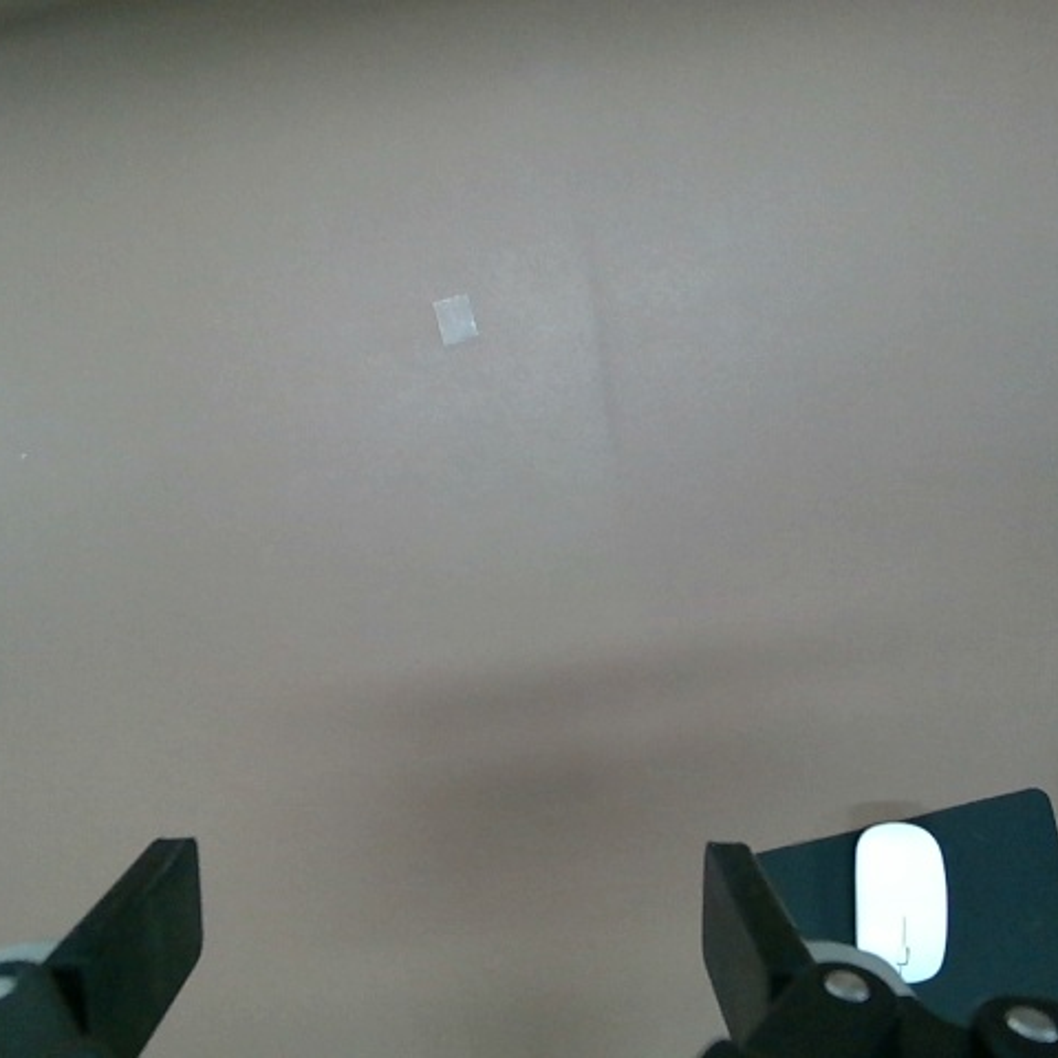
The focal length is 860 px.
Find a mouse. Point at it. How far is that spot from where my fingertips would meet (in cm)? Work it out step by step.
Where the fingertips would meet: at (453, 861), depth ≈ 16.4 cm
Mouse: at (900, 869), depth ≈ 56.1 cm
Forward = object depth - fingertip depth = 56.1 - 16.4 = 39.7 cm
Right of the fingertips ≈ 27.0 cm
Down from the fingertips ≈ 15.7 cm
Straight-line distance = √(forward² + right² + down²) = √(39.7² + 27.0² + 15.7²) = 50.5 cm
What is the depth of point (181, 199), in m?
0.58
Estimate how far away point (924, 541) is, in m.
0.56
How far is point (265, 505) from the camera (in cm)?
59.7
